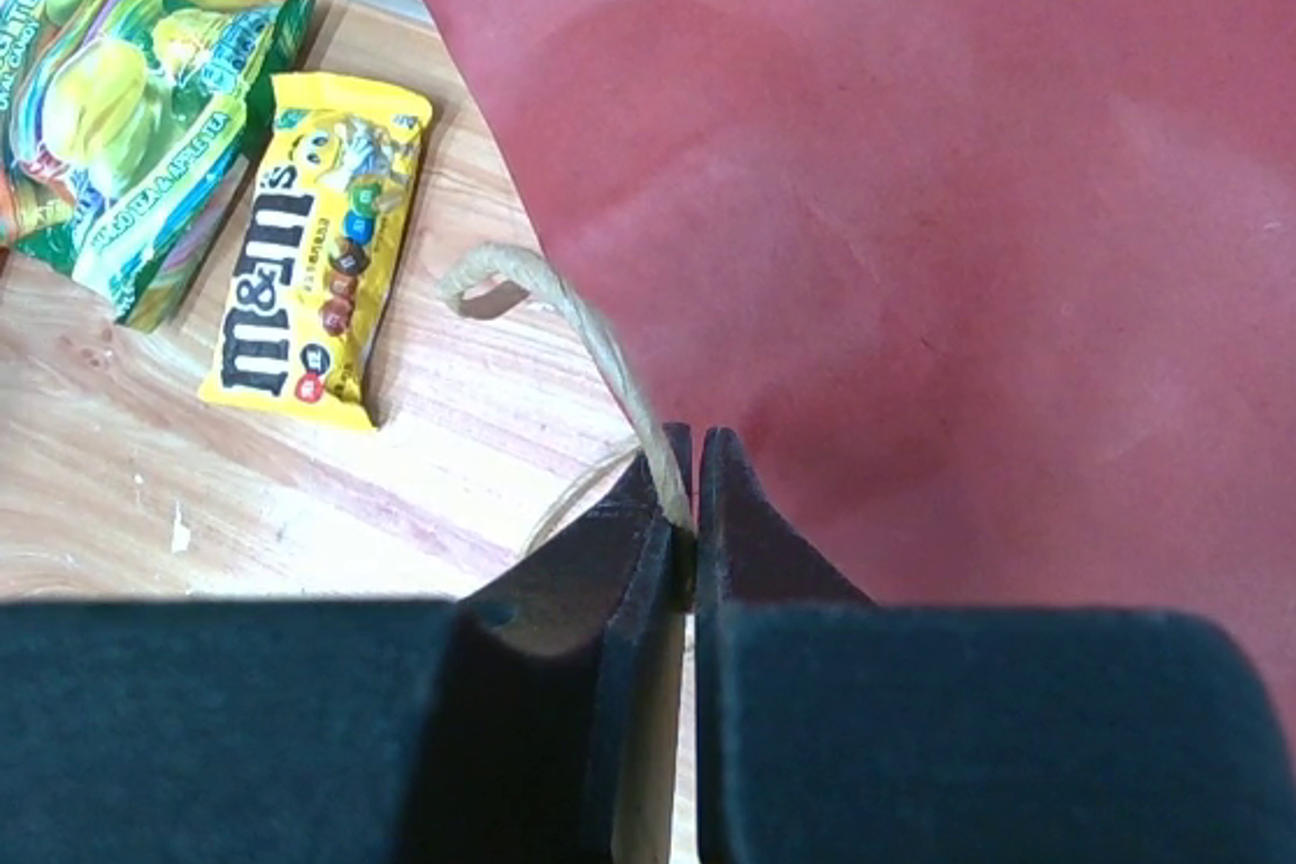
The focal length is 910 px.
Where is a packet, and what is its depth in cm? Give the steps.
Location: (317, 261)
Edge pixels: (286, 412), (348, 76)
Size in the image = √((348 - 286)² + (412 - 76)²) = 342 px
Actual size ≈ 12.0 cm
Distance from the camera = focal length · actual size / size in the image = 910 · 12.0 / 342 = 31.9 cm
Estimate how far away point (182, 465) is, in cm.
33.0
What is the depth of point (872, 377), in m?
0.162
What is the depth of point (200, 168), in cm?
32.6
